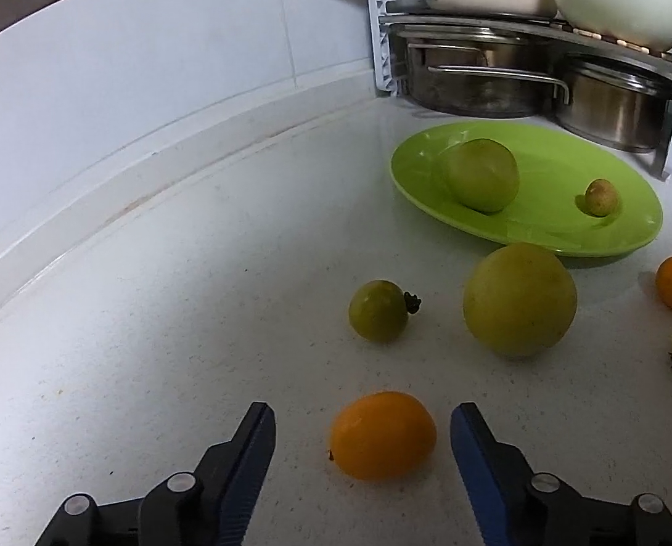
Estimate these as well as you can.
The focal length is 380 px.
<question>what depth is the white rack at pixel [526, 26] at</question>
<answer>around 11.8 inches</answer>
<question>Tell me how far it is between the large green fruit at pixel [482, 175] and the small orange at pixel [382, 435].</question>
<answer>around 6.8 inches</answer>
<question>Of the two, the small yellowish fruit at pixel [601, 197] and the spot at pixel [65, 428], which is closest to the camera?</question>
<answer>the spot at pixel [65, 428]</answer>
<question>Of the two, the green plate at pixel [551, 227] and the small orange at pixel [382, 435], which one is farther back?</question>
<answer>the green plate</answer>
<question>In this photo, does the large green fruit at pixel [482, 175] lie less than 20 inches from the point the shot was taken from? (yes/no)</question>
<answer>yes</answer>
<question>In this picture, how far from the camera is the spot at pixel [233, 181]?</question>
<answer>around 14.0 inches</answer>
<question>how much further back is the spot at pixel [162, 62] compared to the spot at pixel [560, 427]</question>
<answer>around 7.8 inches</answer>
